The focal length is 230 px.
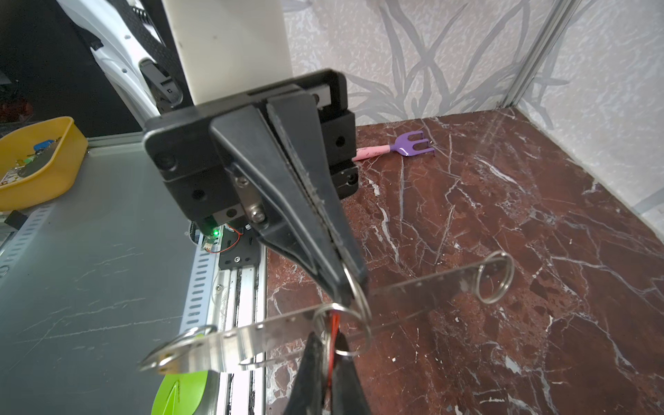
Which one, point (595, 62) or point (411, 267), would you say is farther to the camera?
point (595, 62)

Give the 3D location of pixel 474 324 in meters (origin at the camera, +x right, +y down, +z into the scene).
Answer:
(0.226, 0.162, 0.350)

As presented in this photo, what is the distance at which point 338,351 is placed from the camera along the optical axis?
0.078 m

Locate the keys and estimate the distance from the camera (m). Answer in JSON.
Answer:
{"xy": [334, 322], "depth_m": 0.089}

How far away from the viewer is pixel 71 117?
611 millimetres

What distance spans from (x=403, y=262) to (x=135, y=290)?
0.463 metres

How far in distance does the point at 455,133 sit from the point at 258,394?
66.9cm

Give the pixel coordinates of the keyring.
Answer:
(412,292)

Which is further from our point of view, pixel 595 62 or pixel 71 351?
pixel 595 62

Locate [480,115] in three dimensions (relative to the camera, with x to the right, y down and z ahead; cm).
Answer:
(43.9, -24.5, 65.2)

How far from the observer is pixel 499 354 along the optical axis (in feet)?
1.073

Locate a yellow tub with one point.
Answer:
(39,162)

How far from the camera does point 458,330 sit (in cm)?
34.6

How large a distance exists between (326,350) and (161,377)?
1.224ft

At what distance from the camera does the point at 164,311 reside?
1.238 feet

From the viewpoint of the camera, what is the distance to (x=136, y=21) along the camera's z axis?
22.0 centimetres

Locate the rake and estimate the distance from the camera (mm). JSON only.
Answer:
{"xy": [409, 145], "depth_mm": 559}

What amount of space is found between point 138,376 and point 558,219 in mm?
746

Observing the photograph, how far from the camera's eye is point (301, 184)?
3.20 inches

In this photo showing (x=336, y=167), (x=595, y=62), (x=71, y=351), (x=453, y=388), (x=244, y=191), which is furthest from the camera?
(x=595, y=62)

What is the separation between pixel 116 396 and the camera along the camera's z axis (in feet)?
1.031
